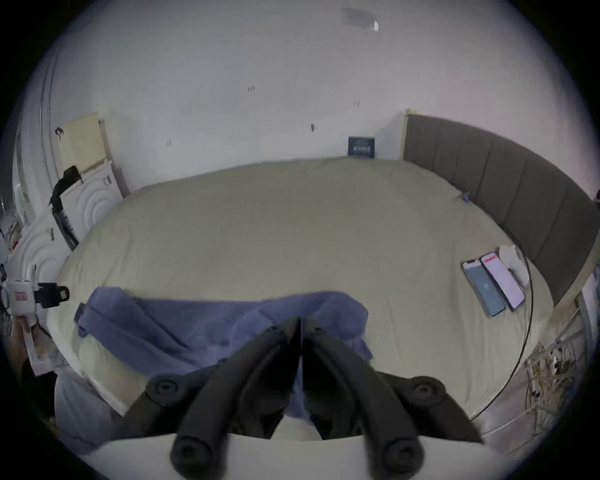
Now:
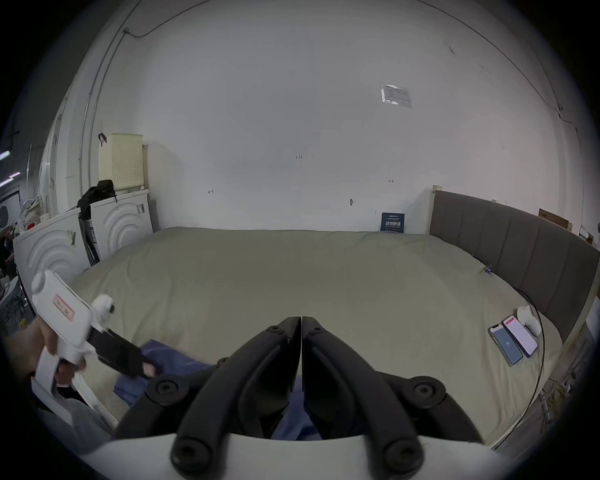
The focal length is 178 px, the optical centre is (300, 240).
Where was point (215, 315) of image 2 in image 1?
[162, 254]
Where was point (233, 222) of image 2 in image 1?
[195, 168]
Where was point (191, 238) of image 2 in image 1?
[155, 192]
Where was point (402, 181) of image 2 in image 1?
[369, 104]
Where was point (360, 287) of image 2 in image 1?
[307, 207]
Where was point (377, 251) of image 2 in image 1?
[337, 173]
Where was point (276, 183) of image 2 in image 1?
[231, 119]
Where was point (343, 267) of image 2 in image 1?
[294, 190]
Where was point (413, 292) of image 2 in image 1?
[367, 212]
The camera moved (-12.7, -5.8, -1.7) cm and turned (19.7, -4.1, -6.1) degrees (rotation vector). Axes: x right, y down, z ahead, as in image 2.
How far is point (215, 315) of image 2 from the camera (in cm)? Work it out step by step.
Match in image 1: (162, 254)
Lens distortion: too large to triangulate
Depth by eye ≈ 37.7 cm
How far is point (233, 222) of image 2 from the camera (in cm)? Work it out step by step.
Match in image 1: (195, 168)
Lens distortion: too large to triangulate
Depth by eye ≈ 119.4 cm
